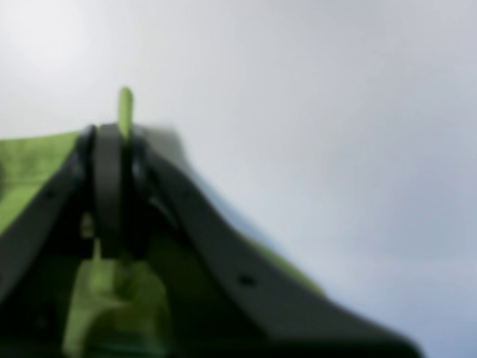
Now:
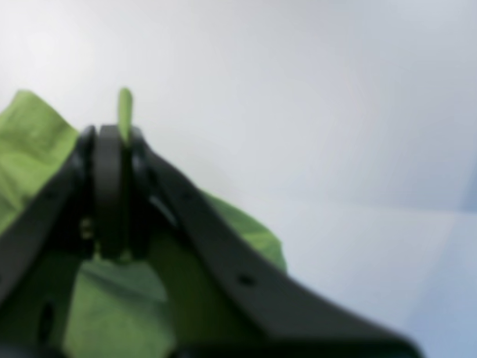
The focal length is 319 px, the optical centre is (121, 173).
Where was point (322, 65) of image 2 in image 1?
[378, 34]
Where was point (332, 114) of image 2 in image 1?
[400, 117]
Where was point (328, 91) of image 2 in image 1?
[392, 79]
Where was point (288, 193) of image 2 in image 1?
[327, 248]
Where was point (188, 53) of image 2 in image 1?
[152, 48]
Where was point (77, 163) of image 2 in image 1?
on the gripper
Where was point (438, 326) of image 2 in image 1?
out of view
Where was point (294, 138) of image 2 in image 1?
[333, 164]
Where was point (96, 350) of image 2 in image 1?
out of view
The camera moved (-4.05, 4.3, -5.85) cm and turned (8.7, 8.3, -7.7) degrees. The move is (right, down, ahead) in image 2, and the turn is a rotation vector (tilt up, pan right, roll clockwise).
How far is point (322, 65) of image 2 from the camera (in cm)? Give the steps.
In image 1: (378, 34)
Lens distortion: small
Without the rotation = (378, 34) rotated by (-8.7, -8.3, 7.7) degrees = (311, 126)
Shift in y = 126 - 65 = 61 px
Pixels from centre = 126 - 173 = -47 px
Depth = (focal length * move down - pixels from centre * move ahead) / shift = (319 * 4.3 - (-47) * (-5.85)) / 61 = (1371.7 - 274.95) / 61 = 1096.75 / 61 = 18.0 cm
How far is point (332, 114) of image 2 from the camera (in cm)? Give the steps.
In image 1: (400, 117)
Lens distortion: small
Without the rotation = (400, 117) rotated by (-8.7, -8.3, 7.7) degrees = (327, 200)
Shift in y = 200 - 114 = 86 px
Pixels from centre = 200 - 173 = 27 px
Depth = (focal length * move down - pixels from centre * move ahead) / shift = (319 * 4.3 - 27 * (-5.85)) / 86 = (1371.7 - (-157.95)) / 86 = 1529.65 / 86 = 17.8 cm
